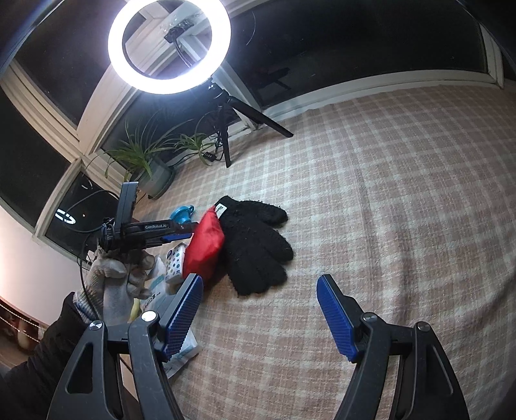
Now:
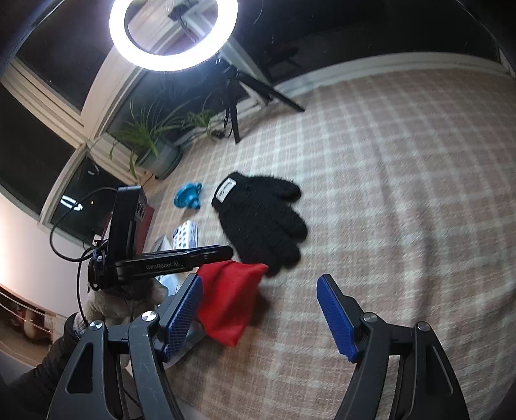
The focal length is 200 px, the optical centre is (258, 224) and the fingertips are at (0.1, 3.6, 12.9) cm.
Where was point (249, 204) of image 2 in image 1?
[239, 228]
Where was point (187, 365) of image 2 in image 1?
[182, 379]
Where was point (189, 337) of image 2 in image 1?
[184, 352]
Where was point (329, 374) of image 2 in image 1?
[315, 384]
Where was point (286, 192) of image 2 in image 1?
[274, 217]
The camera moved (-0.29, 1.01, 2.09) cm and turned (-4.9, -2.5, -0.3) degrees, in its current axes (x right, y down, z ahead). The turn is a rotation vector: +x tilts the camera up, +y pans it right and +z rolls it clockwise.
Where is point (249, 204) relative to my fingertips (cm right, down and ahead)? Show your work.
Same point in image 1: (239, 228)
Lens distortion: small
With the camera's turn undone = (239, 228) rotated by (4.9, 2.5, 0.3) degrees = (248, 211)
Shift in y = 211 - 204 = 7 px, too small to triangulate
Depth by eye ~ 30.7 cm
Right of the camera ~ -1.3 cm
Down from the camera ~ -3.2 cm
Offset = (right, down, depth) - fingertips = (-1.3, -3.2, 30.7) - (0.1, 3.6, 12.9) = (-1.4, -6.8, 17.8) cm
If I closed now, would that point be between the fingertips? no
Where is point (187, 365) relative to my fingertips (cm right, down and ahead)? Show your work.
Same point in image 1: (182, 379)
Lens distortion: too large to triangulate
Depth by eye ~ 24.8 cm
Right of the camera ~ -11.5 cm
Down from the camera ~ 22.7 cm
Offset = (right, down, depth) - fingertips = (-11.5, 22.7, 24.8) - (0.1, 3.6, 12.9) = (-11.6, 19.1, 11.9) cm
If I closed now, would that point be between the fingertips? no
